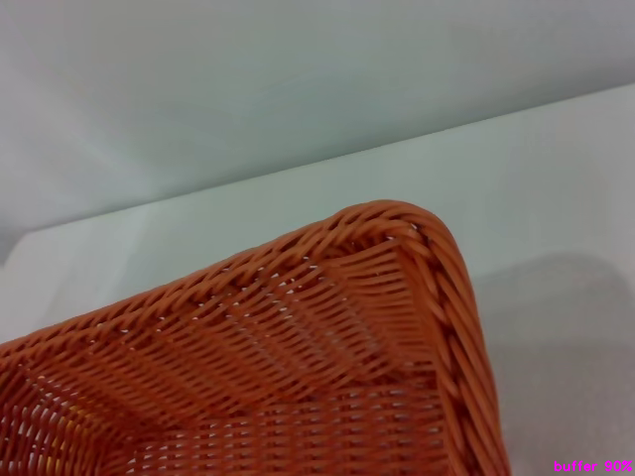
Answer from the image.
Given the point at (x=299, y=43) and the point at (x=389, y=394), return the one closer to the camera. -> the point at (x=389, y=394)
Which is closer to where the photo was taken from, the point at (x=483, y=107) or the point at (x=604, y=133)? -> the point at (x=604, y=133)
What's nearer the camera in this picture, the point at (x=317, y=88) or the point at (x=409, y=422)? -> the point at (x=409, y=422)
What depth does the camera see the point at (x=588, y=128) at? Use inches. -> 15.0 inches
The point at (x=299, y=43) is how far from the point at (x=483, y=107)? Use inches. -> 5.8 inches
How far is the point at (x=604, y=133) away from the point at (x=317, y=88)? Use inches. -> 8.5 inches
